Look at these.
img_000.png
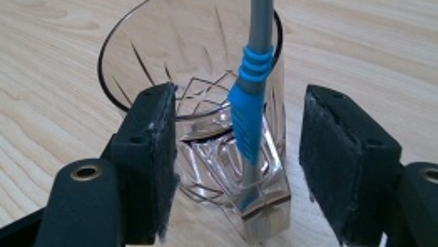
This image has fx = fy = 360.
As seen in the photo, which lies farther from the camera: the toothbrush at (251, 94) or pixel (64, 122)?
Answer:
Pixel (64, 122), I'd say.
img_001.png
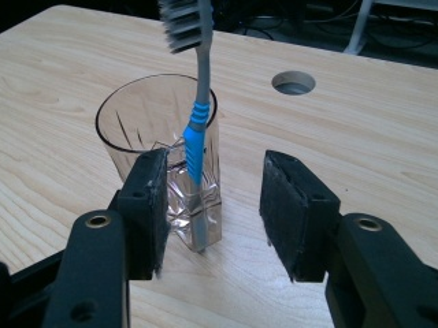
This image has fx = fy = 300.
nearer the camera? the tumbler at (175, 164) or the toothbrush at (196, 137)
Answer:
The toothbrush is closest.
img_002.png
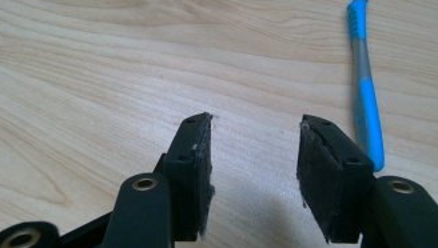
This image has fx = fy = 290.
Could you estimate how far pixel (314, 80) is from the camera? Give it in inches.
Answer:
6.3 in from the camera.
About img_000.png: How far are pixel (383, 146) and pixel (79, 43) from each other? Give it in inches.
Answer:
It's about 11.9 in.
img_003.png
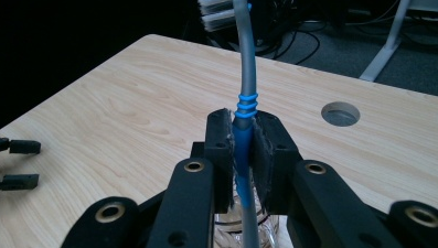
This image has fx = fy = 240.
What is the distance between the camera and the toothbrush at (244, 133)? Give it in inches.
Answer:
It's roughly 3.8 in from the lens.
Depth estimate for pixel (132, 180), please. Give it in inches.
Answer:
Close to 13.0 in.
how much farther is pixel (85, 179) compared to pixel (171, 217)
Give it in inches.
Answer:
That's about 11.7 in.
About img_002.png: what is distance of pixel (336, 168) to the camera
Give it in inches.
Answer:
Somewhere near 2.8 in.
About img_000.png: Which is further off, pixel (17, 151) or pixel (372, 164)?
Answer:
It would be pixel (17, 151).
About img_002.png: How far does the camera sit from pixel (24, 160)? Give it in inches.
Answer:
Looks like 5.6 in.
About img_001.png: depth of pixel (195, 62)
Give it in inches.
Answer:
Looks like 16.0 in.
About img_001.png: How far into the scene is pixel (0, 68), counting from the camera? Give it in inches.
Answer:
It's 17.2 in away.
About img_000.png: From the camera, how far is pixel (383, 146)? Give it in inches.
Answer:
Somewhere near 2.9 in.
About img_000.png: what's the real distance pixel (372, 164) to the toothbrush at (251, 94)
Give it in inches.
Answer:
Somewhere around 1.2 in.
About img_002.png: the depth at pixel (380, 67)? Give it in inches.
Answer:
That's 6.4 in.
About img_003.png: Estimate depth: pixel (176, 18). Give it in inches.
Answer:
That's 51.2 in.
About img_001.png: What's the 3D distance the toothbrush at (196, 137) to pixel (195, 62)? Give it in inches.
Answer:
I'd say 11.5 in.
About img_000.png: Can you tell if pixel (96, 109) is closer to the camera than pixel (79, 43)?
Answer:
Yes
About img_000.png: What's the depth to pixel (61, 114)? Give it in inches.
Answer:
Pixel (61, 114) sits about 10.9 in away.
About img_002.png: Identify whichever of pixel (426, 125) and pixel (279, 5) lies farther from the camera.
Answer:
Pixel (279, 5).
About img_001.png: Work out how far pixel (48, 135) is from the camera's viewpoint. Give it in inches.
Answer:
12.8 in from the camera.
